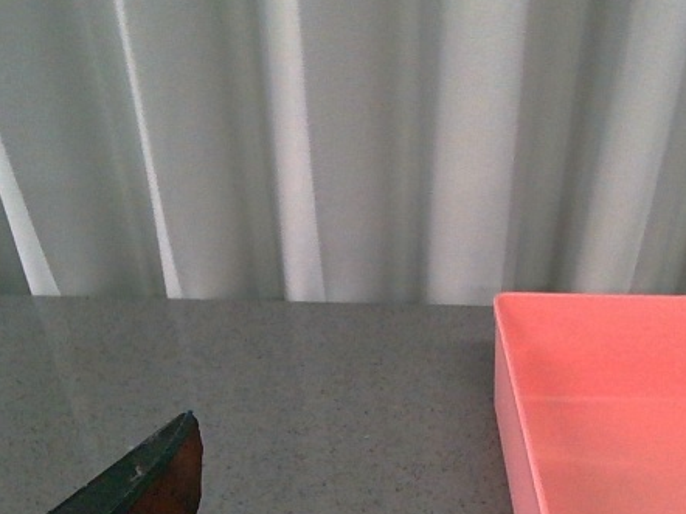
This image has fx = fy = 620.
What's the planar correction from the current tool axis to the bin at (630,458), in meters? right 0.180 m and down 0.293 m
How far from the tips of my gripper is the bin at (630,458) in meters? 0.448 m
